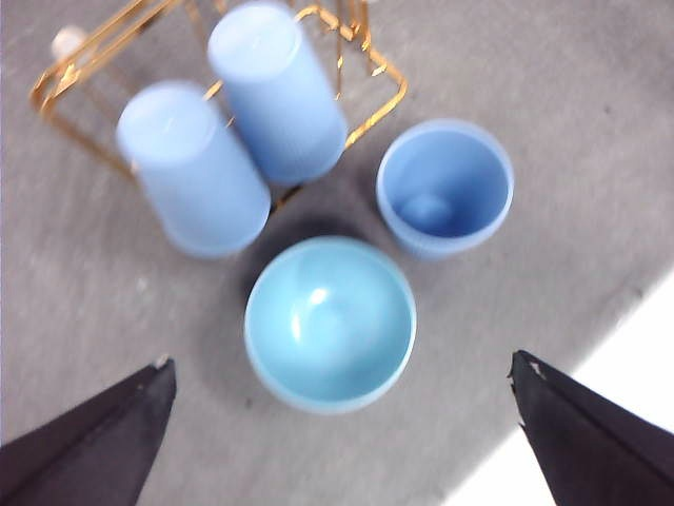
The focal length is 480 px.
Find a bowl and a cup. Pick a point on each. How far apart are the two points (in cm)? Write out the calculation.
Bowl: at (331, 313), depth ≈ 38.3 cm
Cup: at (445, 181), depth ≈ 37.2 cm
Difference in the image plane ≈ 13.7 cm
Depth difference = 38.3 − 37.2 = 1.1 cm
Distance = √(difference in the image plane² + depth difference²) = √(13.7² + 1.1²) = 13.7 cm
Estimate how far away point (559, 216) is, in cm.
39.7
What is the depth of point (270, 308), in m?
0.357
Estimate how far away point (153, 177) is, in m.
0.282
